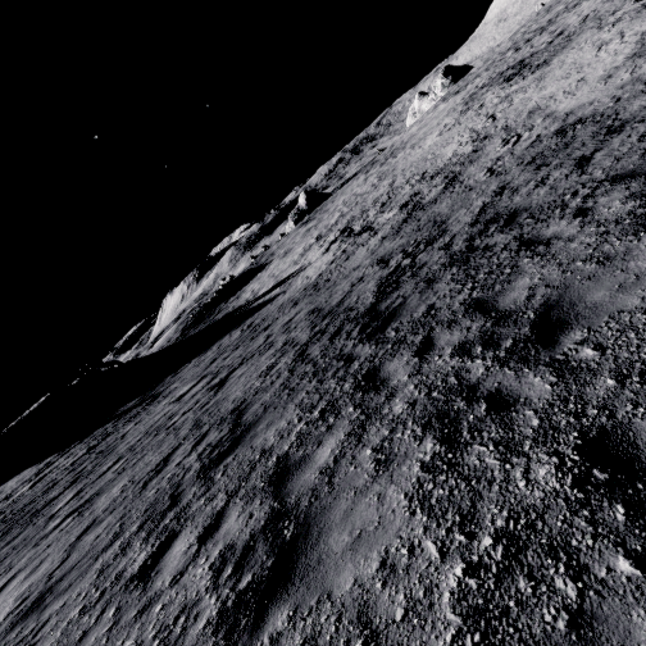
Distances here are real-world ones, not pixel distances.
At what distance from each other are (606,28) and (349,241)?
1884cm

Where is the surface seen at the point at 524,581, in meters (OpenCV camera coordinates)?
(1.31, 1.68, 2.68)

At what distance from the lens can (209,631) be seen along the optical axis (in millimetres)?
3948

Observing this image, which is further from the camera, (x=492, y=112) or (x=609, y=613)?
(x=492, y=112)

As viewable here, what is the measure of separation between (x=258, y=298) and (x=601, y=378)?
108ft

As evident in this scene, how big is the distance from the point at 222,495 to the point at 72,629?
2.51m

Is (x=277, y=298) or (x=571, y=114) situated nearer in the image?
(x=571, y=114)

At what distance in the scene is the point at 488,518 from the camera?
3245 millimetres

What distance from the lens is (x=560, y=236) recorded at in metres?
7.39

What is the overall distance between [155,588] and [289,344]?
8.21 m

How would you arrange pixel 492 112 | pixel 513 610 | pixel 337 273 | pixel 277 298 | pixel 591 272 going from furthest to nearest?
1. pixel 492 112
2. pixel 277 298
3. pixel 337 273
4. pixel 591 272
5. pixel 513 610

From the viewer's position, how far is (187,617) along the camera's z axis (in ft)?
14.2

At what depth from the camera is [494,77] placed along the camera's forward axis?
47.8 metres

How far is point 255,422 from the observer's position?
27.4 feet

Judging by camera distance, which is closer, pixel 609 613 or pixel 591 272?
pixel 609 613

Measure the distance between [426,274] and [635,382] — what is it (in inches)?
277

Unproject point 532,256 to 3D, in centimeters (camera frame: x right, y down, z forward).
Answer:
(369, -117, 733)

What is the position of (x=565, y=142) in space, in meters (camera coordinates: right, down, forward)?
(7.65, -5.68, 13.14)

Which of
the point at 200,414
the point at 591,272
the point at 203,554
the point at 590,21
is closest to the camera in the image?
the point at 203,554

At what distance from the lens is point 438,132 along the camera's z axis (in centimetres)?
4252

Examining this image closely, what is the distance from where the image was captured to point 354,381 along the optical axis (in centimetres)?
721

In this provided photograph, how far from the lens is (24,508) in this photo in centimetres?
1489

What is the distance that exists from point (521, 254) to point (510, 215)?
3.00 meters
